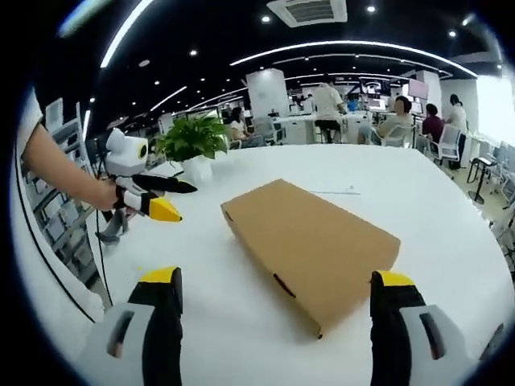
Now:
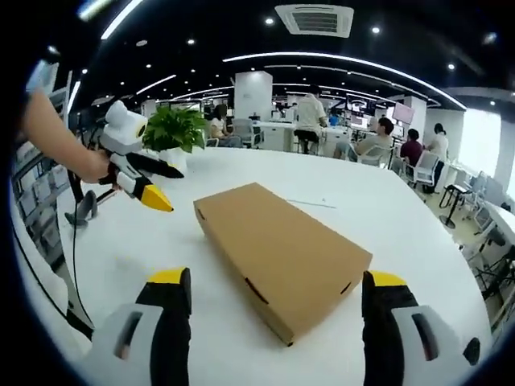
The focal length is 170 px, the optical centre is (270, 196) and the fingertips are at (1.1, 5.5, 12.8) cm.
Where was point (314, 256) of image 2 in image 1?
[340, 247]
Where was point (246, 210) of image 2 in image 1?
[271, 207]
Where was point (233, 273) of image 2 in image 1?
[262, 269]
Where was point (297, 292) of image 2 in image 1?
[325, 284]
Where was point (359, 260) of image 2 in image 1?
[387, 246]
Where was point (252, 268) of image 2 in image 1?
[279, 263]
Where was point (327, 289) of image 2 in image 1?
[355, 279]
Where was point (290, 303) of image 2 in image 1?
[317, 296]
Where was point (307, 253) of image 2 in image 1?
[334, 244]
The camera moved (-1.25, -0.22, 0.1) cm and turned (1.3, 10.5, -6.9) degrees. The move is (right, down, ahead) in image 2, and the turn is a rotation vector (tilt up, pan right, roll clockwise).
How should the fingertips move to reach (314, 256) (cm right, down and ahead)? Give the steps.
Match in image 1: (340, 247)
Lens distortion: too large to triangulate
Depth ≈ 20.1 cm
Right of the camera ≈ 5.5 cm
Down from the camera ≈ 7.7 cm
From the fingertips = (right, down, depth) − fingertips = (5.5, 7.7, 20.1) − (1.1, 5.5, 12.8) = (4.4, 2.2, 7.3) cm
If I closed now, would that point be between the fingertips? no
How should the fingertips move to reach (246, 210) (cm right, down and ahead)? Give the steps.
Match in image 1: (271, 207)
Lens distortion: small
Corrected for the turn = (271, 207) rotated by (-1.3, -10.5, 6.9) degrees = (238, 209)
Parallax in x = 238 − 246 = -8 px, too small to triangulate
Depth ≈ 29.6 cm
Right of the camera = (x − centre x) × depth / focal length = (246 − 270) × 29.6 / 170 = -4.2 cm
Down from the camera = (y − centre y) × depth / focal length = (210 − 196) × 29.6 / 170 = 2.4 cm
From the fingertips = (right, down, depth) − fingertips = (-4.2, 2.4, 29.6) − (1.1, 5.5, 12.8) = (-5.3, -3.1, 16.8) cm
If I closed now, would that point be between the fingertips? no
